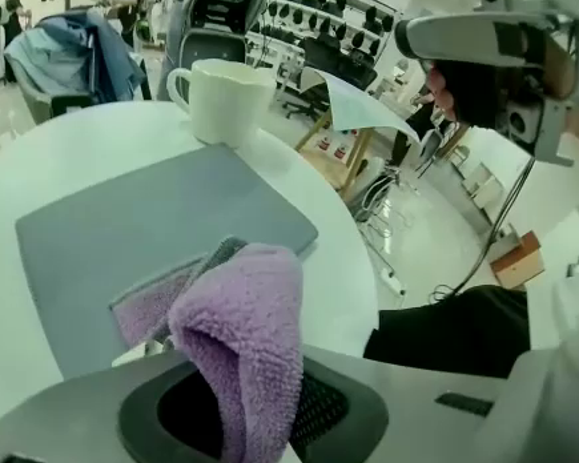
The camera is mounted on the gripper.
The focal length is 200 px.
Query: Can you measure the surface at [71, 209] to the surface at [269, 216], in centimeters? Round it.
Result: 17 cm
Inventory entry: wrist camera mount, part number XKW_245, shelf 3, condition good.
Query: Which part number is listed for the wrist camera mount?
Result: The part number listed for the wrist camera mount is XKW_245.
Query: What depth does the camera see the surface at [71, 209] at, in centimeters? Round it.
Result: 10 cm
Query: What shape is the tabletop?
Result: Round, with a curved edge
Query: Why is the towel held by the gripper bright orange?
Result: It isn't orange; it's purple.
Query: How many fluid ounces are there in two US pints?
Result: Two US pints equal 32 US fluid ounces.
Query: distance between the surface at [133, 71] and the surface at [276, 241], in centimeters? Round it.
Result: 89 cm
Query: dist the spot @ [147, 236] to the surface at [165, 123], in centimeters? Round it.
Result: 20 cm
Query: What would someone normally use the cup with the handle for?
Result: It is normally used for drinking beverages such as coffee or tea.
